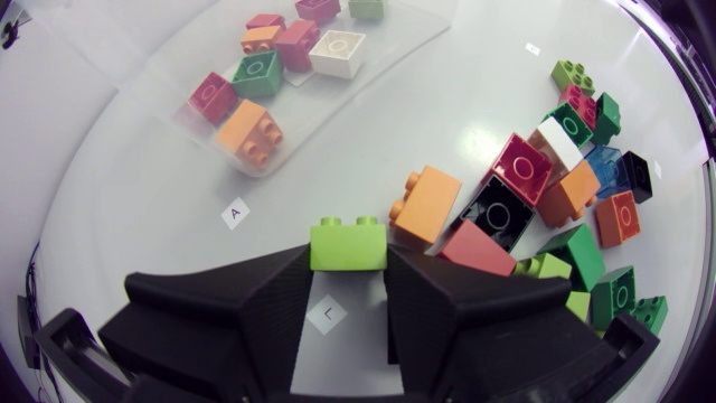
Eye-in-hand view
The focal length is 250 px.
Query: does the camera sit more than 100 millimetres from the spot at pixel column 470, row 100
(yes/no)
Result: yes
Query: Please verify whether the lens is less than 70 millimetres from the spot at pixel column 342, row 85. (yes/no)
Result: no
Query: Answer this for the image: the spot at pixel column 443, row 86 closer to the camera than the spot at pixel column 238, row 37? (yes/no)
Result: no
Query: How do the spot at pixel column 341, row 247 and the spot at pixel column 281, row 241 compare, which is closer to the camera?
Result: Of the spot at pixel column 281, row 241 and the spot at pixel column 341, row 247, the one nearer the lens is the spot at pixel column 341, row 247.
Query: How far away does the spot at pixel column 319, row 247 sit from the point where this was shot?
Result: The spot at pixel column 319, row 247 appears at a camera distance of 104 millimetres.
